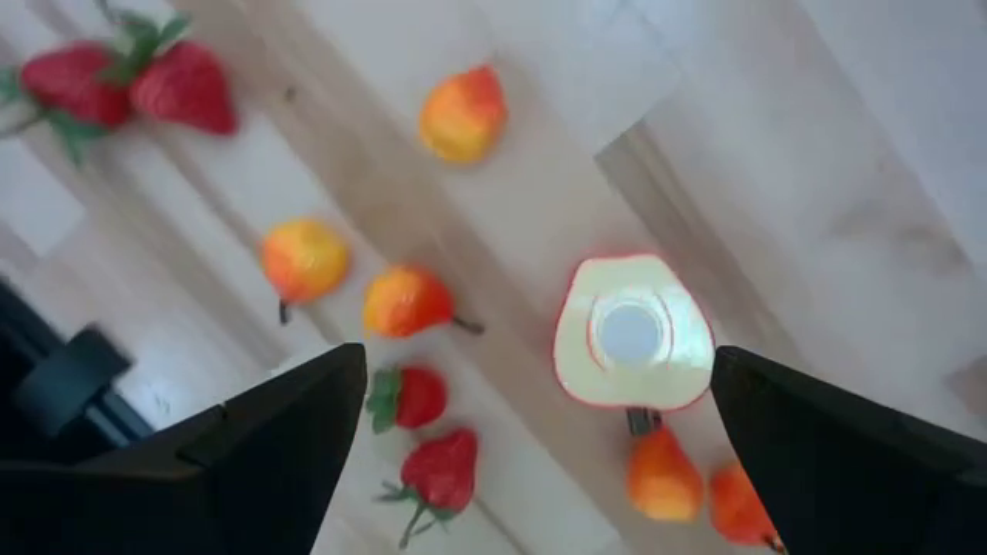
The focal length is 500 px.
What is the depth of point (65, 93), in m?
0.173
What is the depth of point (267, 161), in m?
0.200
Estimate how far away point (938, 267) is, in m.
0.190
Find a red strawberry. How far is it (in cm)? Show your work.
Pixel: (179, 93)
Opposite edges: (180, 123), (200, 45)
Size in the image = √((200 - 180)² + (123 - 45)²) = 81 px
True size ≈ 2.8 cm
Distance = focal length × true size / size in the image = 500 × 2.8 / 81 = 17.3 cm
